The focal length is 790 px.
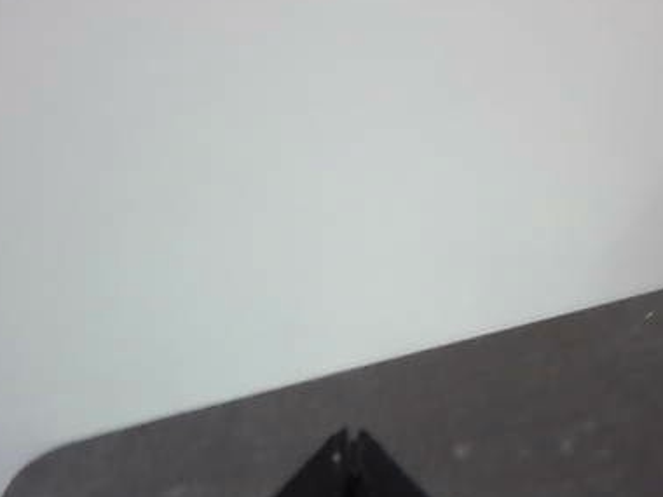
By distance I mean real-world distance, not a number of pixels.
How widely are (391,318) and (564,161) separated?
0.23 metres

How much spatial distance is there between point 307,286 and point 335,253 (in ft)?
0.15

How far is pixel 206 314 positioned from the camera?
2.624 ft

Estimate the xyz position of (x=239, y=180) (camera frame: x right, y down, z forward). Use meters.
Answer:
(-0.086, -0.064, 0.753)

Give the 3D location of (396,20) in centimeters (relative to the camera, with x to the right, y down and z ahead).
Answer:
(5.8, -20.1, 71.2)

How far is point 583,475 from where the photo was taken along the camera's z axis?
57.0cm

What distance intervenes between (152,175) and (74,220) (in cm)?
8.8

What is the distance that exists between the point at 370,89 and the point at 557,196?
0.693 feet

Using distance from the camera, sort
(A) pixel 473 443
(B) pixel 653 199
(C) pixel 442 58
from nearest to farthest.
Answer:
(A) pixel 473 443 → (C) pixel 442 58 → (B) pixel 653 199

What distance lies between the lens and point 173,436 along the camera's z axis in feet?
2.61

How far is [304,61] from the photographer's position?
2.362ft

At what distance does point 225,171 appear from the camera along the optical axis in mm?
749

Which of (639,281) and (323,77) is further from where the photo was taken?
(639,281)

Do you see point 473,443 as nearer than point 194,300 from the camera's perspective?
Yes

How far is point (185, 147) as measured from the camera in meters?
0.74

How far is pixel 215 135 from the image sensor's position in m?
0.74

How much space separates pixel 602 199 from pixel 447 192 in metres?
0.15

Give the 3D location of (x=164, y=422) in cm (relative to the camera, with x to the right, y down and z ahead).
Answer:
(-17.6, 18.4, 83.1)

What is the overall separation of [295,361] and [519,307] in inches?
9.41

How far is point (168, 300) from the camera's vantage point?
31.18 inches

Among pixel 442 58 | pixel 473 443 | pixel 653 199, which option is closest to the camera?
pixel 473 443

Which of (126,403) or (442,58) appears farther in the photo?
(126,403)

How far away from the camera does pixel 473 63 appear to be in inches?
28.64
